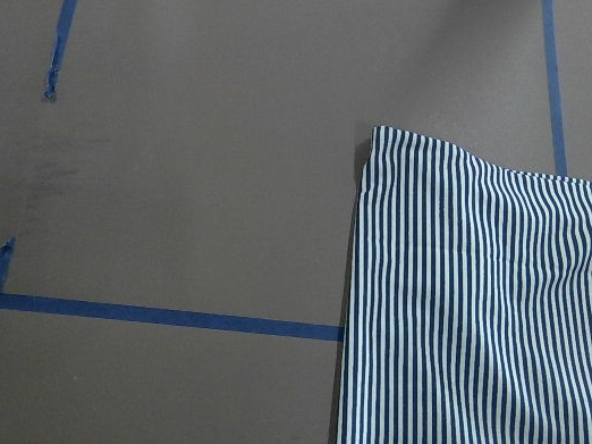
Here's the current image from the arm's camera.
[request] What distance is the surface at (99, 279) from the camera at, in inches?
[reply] 13.7 inches
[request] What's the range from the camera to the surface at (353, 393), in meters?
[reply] 0.345 meters
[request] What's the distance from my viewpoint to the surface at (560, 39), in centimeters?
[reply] 45.8 centimeters
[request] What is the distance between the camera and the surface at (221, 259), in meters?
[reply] 0.363 meters
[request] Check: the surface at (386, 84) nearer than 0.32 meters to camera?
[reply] no
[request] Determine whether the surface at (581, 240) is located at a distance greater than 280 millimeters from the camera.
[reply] yes
